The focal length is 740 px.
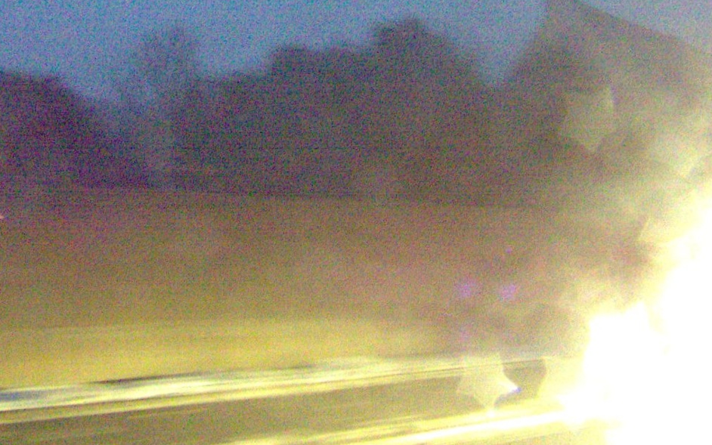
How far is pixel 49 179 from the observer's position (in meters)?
6.20

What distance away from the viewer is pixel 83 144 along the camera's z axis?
19.5 m

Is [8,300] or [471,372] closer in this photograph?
[8,300]

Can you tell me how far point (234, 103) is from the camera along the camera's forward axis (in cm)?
2094

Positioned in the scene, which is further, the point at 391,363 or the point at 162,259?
the point at 391,363

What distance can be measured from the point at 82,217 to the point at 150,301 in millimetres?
999

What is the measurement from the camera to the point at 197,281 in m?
7.09

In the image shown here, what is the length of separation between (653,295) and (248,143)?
12.6 meters

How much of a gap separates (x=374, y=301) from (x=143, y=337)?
8.97 ft

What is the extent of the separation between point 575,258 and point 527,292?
3.66 feet

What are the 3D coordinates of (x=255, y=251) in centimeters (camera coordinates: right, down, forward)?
(-102, 28, 745)

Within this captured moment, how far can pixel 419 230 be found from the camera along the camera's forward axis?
881cm

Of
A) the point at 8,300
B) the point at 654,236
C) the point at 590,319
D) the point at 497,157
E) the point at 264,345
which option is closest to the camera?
the point at 8,300

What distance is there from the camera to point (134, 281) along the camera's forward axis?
264 inches

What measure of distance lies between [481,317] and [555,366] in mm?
1267

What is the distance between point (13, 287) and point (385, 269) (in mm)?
4078

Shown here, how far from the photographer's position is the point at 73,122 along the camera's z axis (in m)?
19.9

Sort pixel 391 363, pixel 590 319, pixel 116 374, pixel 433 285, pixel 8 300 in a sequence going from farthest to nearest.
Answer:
pixel 590 319 > pixel 433 285 > pixel 391 363 > pixel 116 374 > pixel 8 300

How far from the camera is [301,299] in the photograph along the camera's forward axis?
7825 millimetres

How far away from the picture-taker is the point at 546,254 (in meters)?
10.5

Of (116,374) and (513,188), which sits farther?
(513,188)

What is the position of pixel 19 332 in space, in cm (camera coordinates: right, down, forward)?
(-289, 90, 608)

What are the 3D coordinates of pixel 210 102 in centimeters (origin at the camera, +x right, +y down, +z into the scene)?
(-406, -321, 2047)
